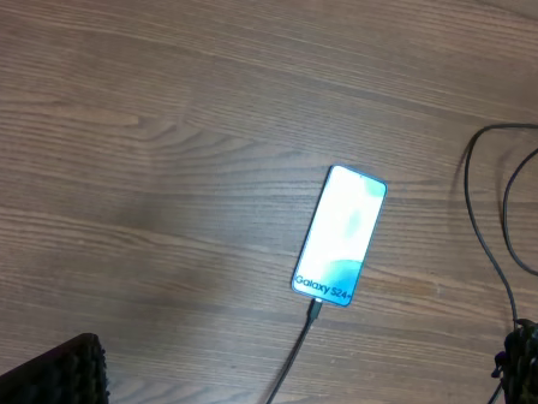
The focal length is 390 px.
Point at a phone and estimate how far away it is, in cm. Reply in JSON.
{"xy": [330, 263], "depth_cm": 46.1}
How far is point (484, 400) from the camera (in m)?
0.50
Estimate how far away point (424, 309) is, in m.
0.49
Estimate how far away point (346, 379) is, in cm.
46.7
